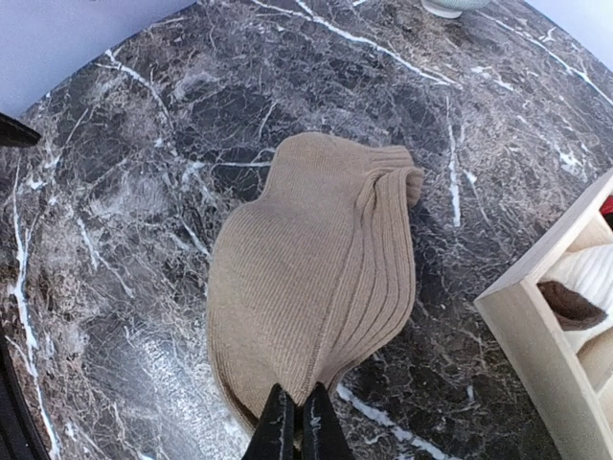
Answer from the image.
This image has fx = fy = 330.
the spot at pixel <19, 236> or the tan sock located at <306, 279> nearer camera - the tan sock located at <306, 279>
the spot at pixel <231, 247> or the spot at pixel <406, 189> nearer camera - the spot at pixel <231, 247>
the spot at pixel <156, 241> or the spot at pixel <250, 46> nearer camera - the spot at pixel <156, 241>
the spot at pixel <465, 408> or the spot at pixel <108, 244> nearer camera - the spot at pixel <465, 408>
the spot at pixel <108, 244>–the tan sock located at <306, 279> distance - 164 millimetres
the spot at pixel <231, 247>–the spot at pixel <406, 189> distance - 124 millimetres
